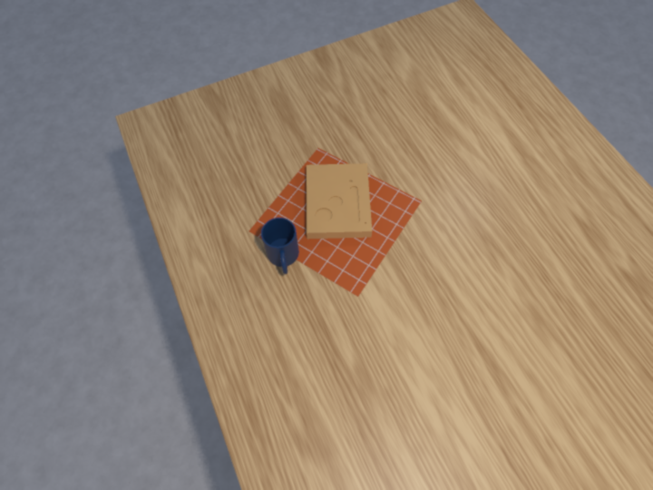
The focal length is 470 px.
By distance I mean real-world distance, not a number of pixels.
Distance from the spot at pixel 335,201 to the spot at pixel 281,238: 0.144 meters
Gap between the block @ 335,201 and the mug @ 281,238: 0.026 meters
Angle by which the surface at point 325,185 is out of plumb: 90 degrees
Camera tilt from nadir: 28 degrees
